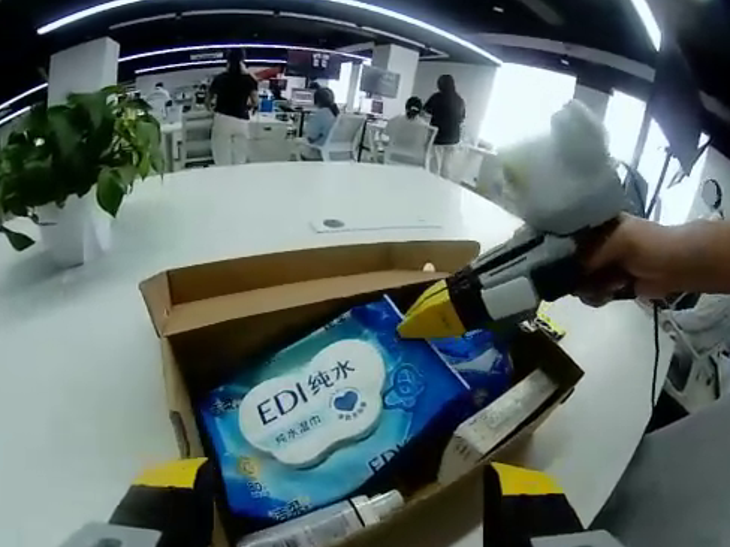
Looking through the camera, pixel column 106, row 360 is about 238 millimetres away.
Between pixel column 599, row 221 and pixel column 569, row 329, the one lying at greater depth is pixel column 569, row 329.
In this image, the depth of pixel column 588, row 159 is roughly 136 millimetres.
